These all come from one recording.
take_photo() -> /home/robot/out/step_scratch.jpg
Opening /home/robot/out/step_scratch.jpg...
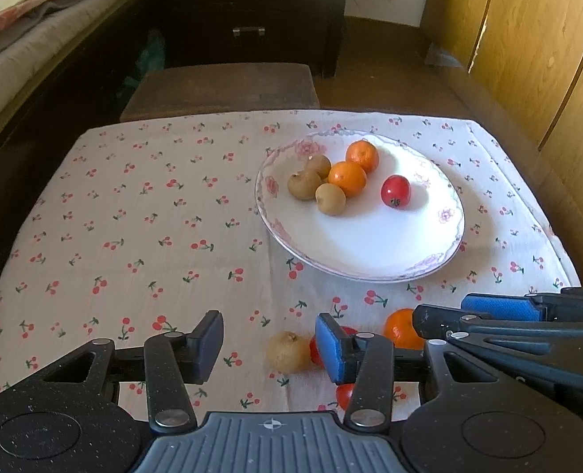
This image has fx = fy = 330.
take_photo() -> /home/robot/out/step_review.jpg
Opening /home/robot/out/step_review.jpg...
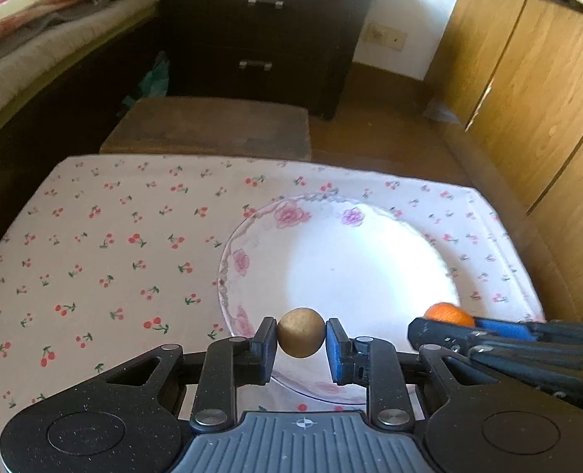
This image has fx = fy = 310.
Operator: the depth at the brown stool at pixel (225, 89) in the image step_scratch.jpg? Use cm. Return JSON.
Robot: {"value_cm": 44.2}
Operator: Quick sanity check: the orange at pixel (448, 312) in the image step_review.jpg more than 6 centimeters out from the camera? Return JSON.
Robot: {"value": true}
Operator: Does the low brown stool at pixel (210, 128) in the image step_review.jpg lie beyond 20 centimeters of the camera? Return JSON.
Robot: {"value": true}
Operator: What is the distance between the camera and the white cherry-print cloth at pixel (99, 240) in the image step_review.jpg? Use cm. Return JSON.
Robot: {"value_cm": 24.5}
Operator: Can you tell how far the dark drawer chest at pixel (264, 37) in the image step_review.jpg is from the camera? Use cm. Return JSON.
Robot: {"value_cm": 74.4}
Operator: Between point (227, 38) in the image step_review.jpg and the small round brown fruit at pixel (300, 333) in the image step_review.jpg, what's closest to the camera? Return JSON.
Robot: {"value": "small round brown fruit at pixel (300, 333) in the image step_review.jpg"}
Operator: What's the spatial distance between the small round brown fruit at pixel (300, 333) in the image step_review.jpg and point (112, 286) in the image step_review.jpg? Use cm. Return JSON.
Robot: {"value_cm": 16.9}
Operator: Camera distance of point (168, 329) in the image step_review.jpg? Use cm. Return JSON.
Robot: {"value_cm": 20.5}
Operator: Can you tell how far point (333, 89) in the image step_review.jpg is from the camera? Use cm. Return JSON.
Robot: {"value_cm": 88.3}
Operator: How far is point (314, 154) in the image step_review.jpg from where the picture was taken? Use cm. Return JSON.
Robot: {"value_cm": 83.6}
